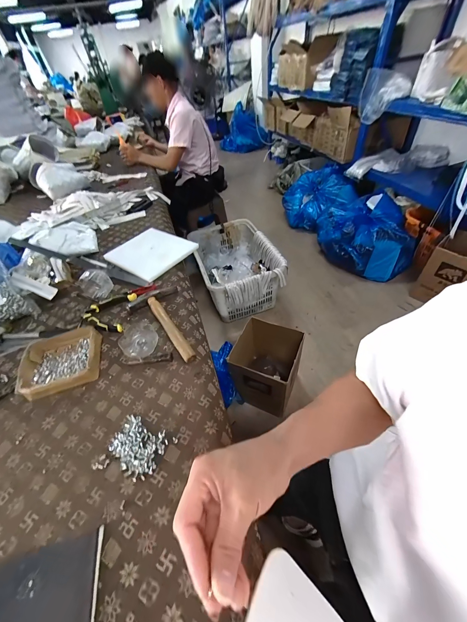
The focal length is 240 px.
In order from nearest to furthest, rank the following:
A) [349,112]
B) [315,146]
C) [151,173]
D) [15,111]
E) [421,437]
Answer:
[421,437] < [151,173] < [15,111] < [349,112] < [315,146]

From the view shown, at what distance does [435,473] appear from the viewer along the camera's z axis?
241 mm

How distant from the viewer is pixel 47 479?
0.379 meters

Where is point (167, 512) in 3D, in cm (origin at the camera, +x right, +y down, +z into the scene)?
(-9.2, 28.0, 33.7)

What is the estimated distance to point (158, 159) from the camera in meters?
1.333

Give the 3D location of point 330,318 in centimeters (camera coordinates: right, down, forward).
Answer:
(58.4, 4.6, 146.9)

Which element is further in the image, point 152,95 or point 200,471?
point 152,95

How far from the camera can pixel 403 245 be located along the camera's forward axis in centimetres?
148.9

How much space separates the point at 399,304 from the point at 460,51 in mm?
1211

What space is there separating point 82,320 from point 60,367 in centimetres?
12.4

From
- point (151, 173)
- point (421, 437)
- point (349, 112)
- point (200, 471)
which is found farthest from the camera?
point (349, 112)

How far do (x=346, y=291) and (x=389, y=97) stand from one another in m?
1.323

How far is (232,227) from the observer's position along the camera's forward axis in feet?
5.500

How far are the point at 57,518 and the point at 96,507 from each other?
5.5cm

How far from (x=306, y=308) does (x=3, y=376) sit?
4.571 feet

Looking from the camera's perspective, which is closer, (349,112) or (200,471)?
(200,471)

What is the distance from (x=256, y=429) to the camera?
3.656ft

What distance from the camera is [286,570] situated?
24.6cm

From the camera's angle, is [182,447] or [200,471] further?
[182,447]

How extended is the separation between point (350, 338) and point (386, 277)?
0.558 m

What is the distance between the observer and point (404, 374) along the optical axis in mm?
283

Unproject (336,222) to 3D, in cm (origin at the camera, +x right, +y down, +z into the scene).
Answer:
(73.1, -62.6, 172.5)

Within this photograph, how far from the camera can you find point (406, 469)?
0.854 ft
